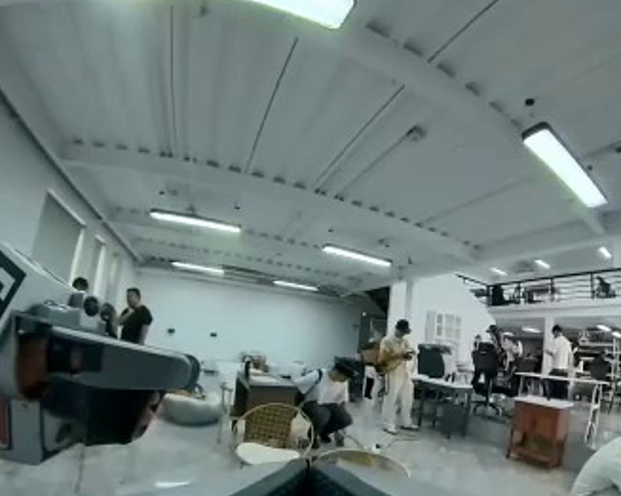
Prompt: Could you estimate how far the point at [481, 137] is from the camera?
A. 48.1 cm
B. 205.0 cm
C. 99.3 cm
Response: B

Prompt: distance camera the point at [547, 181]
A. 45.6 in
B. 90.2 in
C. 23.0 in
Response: B

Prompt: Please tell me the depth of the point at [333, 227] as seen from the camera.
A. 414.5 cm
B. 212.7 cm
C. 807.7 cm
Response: A

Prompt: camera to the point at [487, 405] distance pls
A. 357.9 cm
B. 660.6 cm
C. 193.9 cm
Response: A

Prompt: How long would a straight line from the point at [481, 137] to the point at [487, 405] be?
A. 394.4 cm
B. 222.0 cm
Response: A

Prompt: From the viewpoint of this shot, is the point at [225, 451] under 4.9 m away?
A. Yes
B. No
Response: A

